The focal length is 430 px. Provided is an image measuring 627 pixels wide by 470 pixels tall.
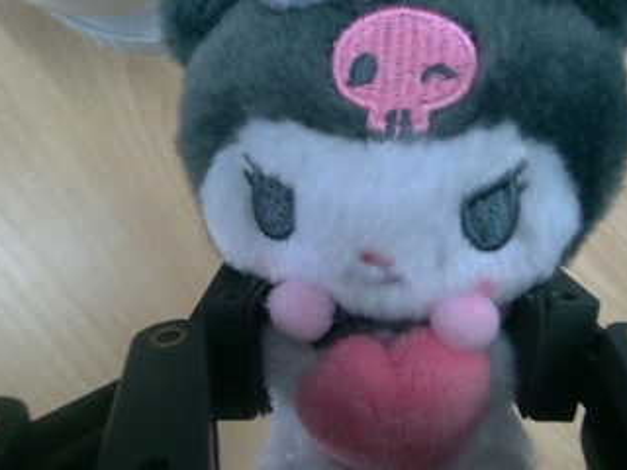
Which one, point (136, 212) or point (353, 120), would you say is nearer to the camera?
point (353, 120)

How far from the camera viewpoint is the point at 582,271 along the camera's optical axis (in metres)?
0.227

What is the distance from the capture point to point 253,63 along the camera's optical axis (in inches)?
2.57

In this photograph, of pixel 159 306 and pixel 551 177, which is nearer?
pixel 551 177

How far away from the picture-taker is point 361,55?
62mm

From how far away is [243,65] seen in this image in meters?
0.066

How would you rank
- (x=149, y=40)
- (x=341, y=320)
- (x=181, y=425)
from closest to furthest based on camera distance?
(x=181, y=425) → (x=341, y=320) → (x=149, y=40)

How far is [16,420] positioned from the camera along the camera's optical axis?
0.057 m

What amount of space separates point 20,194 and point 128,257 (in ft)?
0.213

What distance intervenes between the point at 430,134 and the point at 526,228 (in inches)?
0.86

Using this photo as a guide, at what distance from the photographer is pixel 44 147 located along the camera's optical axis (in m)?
0.232

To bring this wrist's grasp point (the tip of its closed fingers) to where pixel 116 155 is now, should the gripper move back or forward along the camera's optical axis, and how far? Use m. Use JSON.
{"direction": "forward", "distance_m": 0.120}

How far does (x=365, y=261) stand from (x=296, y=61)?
0.107ft

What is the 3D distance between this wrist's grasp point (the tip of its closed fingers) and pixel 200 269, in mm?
141

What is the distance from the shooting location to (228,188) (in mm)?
73

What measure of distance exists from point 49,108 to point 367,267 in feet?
0.757

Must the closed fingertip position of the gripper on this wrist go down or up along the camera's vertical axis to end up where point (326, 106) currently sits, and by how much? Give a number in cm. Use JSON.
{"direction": "up", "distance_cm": 2.6}

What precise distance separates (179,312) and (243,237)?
0.171 m

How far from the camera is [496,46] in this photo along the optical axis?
0.194ft

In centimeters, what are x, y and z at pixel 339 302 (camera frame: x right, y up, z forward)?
(0.5, -1.2, 7.5)

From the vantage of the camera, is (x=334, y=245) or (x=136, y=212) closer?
(x=334, y=245)

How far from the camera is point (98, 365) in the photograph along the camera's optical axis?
23.2cm

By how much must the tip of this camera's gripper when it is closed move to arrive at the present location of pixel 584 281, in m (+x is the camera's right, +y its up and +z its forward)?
(0.135, -0.019, 0.115)

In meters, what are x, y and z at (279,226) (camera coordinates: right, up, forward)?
(-0.006, 0.001, 0.072)

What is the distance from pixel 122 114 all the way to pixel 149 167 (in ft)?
0.104

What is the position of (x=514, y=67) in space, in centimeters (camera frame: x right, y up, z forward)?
(2.9, 2.4, 5.9)

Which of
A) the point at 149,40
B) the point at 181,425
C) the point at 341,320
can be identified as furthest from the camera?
the point at 149,40
